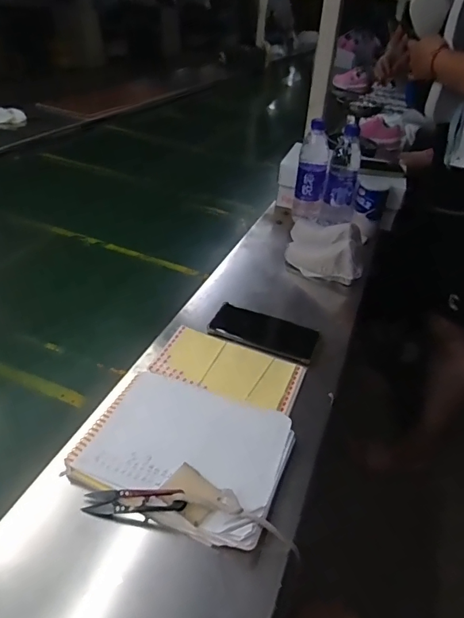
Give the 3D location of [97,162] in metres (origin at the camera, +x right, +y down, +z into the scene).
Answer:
(-0.421, -0.460, 1.395)

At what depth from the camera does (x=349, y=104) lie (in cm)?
111.9

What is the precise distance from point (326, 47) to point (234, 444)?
92.2cm

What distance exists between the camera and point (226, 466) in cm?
49.8

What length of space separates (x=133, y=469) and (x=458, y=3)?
1.01 m

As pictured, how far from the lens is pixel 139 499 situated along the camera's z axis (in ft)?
1.49

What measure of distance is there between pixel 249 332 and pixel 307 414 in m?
0.17

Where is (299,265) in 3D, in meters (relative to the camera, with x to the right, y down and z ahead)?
(0.127, -0.082, 0.830)

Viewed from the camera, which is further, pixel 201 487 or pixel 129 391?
pixel 129 391

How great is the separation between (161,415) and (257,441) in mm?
117

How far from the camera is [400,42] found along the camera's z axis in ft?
3.16

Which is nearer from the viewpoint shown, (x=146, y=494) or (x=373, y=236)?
(x=146, y=494)

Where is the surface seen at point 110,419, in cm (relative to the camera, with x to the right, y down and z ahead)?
(-14.0, 12.8, 52.7)

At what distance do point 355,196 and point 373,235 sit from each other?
100mm

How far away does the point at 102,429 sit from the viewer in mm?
514

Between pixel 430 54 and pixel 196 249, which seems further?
pixel 196 249

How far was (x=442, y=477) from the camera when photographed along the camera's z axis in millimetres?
1459

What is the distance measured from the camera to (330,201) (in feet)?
3.16

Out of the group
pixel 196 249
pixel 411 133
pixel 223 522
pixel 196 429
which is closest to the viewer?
pixel 223 522

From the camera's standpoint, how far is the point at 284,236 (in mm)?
965

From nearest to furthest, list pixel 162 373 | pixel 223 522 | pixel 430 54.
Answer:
pixel 223 522 → pixel 162 373 → pixel 430 54

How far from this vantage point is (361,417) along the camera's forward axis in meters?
1.56

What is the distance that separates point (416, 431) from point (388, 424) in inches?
3.65
